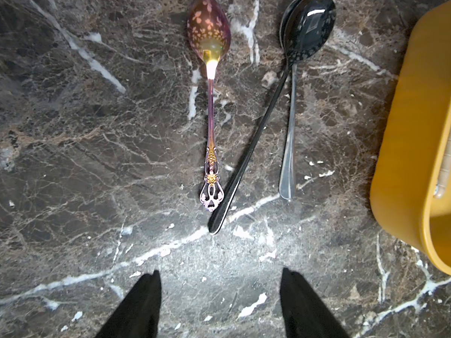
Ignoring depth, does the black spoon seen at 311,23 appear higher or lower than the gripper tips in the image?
Higher.

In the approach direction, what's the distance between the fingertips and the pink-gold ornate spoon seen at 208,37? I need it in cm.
14.3 cm.

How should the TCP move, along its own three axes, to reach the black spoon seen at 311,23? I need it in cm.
7.7 cm to the right, 7.4 cm up, 16.1 cm forward.

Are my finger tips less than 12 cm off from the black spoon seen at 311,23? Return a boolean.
False

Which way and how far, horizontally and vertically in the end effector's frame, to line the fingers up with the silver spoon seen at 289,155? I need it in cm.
6.8 cm to the right, 2.9 cm down.

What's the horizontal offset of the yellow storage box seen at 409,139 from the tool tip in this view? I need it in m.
0.170 m to the right.

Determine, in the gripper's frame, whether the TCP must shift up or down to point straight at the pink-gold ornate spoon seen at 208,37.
Up.

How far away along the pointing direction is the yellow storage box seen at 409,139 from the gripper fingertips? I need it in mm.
136 mm.

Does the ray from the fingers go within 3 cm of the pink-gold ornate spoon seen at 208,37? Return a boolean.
False

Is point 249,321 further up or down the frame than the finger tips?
Down.

